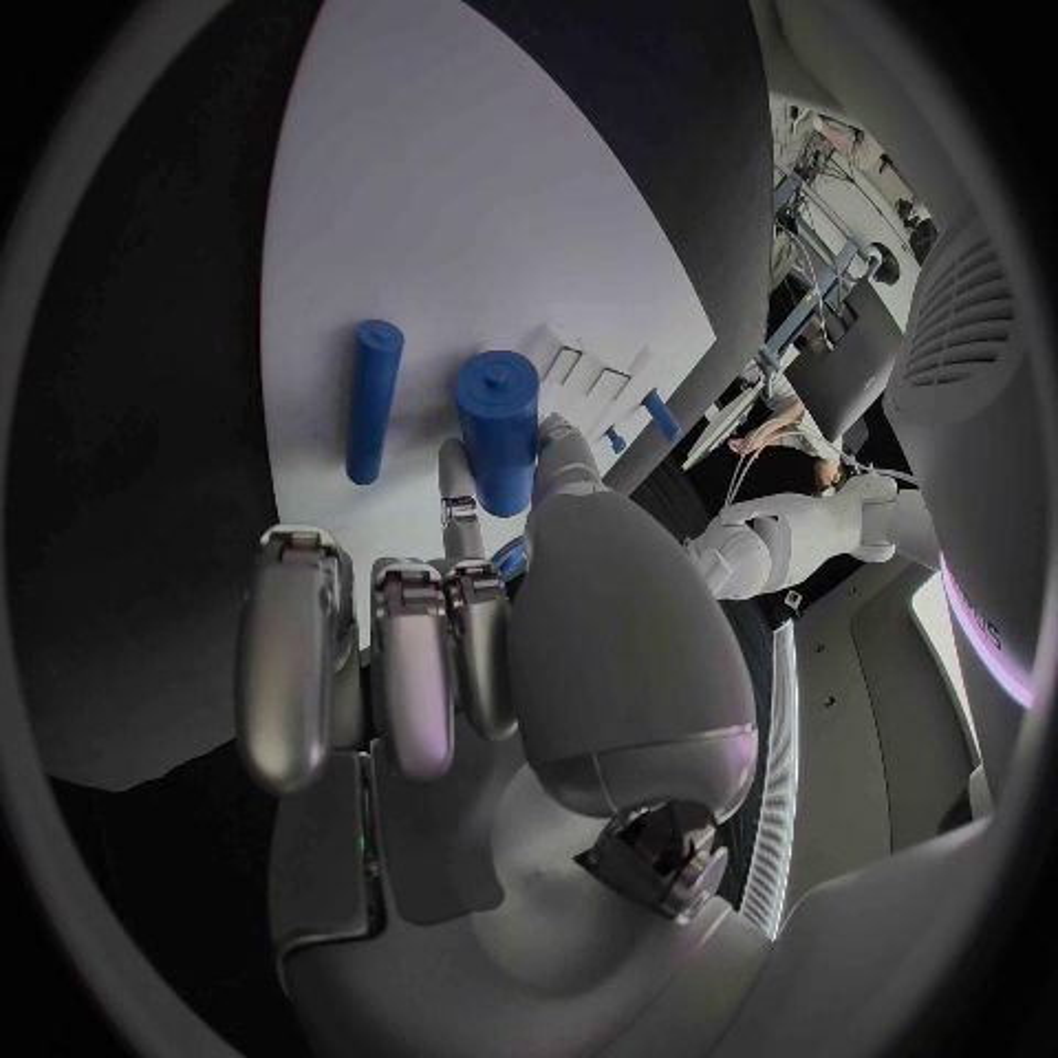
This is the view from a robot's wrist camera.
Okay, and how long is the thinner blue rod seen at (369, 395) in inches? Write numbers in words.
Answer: two inches
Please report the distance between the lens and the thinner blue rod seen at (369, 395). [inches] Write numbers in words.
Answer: three inches
